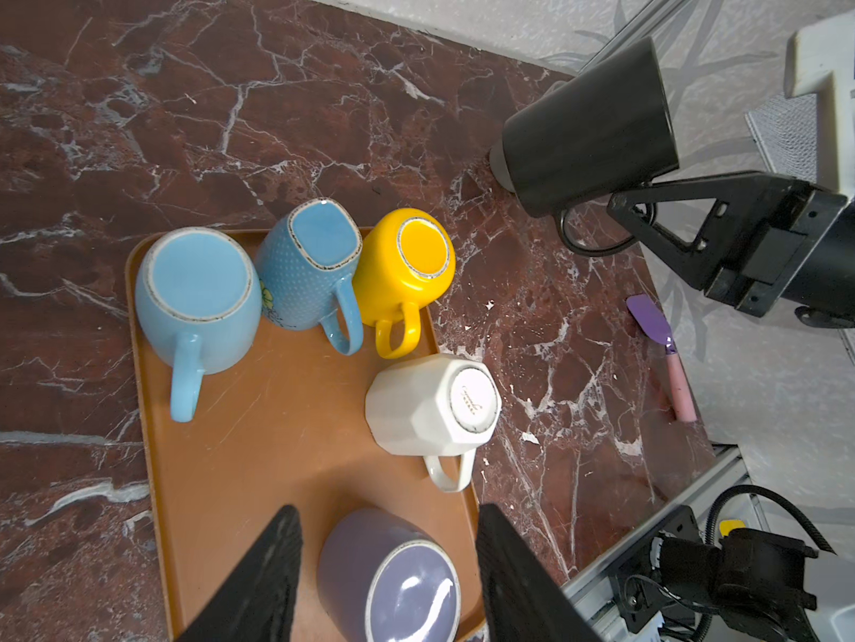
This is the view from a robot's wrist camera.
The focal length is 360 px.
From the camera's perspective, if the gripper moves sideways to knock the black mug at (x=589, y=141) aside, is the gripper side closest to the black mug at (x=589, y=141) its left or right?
right
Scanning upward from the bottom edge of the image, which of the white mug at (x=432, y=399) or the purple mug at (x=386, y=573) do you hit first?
the purple mug
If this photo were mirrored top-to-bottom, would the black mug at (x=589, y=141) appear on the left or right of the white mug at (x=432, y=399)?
right
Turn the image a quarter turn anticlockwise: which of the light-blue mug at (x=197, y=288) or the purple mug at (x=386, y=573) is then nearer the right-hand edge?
the purple mug
